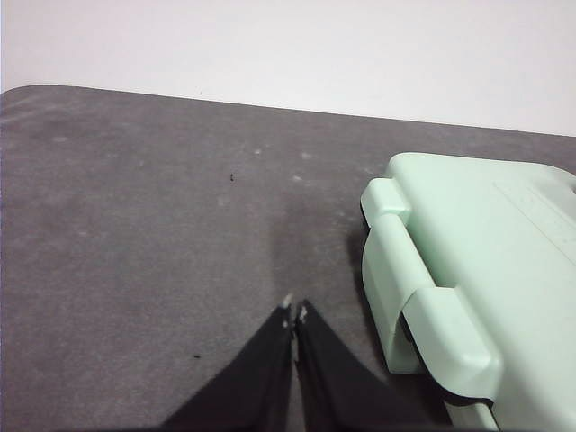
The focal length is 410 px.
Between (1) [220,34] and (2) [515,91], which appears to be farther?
(2) [515,91]

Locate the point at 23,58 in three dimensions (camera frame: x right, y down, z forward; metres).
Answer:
(-0.419, -0.244, 0.633)

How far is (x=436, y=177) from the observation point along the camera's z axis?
0.307 metres

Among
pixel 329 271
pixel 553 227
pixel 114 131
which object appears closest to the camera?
pixel 553 227

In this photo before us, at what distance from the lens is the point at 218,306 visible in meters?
0.290

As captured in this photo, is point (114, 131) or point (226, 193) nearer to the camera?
point (226, 193)

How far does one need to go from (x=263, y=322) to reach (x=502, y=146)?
22.04 inches

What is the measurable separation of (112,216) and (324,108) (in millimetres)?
449

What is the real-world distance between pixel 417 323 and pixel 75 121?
0.512 m

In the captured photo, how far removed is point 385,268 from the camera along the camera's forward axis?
252 millimetres

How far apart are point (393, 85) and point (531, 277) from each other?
21.72 inches

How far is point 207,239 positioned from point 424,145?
408 millimetres

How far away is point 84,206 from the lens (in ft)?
1.223

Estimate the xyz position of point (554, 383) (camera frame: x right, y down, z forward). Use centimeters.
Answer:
(10.0, 6.4, 15.7)

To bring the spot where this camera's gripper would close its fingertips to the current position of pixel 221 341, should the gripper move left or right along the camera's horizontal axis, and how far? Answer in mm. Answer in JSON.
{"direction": "left", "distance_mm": 47}

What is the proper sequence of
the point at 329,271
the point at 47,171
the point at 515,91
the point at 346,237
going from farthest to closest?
1. the point at 515,91
2. the point at 47,171
3. the point at 346,237
4. the point at 329,271

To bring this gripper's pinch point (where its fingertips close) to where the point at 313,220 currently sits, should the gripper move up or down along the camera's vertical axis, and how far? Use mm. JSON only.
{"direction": "up", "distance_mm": 23}

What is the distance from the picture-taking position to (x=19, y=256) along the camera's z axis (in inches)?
12.05

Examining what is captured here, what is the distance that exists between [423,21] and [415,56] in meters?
0.053

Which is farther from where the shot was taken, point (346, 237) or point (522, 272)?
point (346, 237)

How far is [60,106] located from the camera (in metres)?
0.579

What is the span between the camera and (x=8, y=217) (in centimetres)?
34.5

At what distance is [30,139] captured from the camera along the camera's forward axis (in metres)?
0.477

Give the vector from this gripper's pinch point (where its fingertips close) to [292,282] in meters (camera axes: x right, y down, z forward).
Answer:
(-0.002, 0.025, 0.189)

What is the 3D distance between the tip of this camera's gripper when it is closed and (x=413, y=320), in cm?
9.9

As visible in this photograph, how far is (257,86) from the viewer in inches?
26.91

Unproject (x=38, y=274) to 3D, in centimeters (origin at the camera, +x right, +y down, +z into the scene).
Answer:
(-18.3, 4.1, 29.4)
